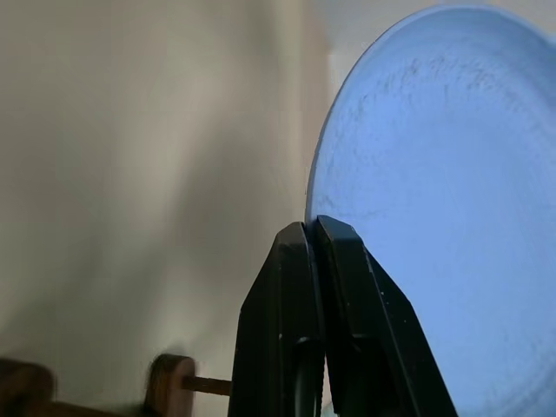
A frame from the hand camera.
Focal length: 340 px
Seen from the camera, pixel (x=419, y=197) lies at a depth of 14 centimetres.
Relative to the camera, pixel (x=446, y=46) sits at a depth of 14 centimetres.
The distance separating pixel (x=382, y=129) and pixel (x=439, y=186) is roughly 4 centimetres.
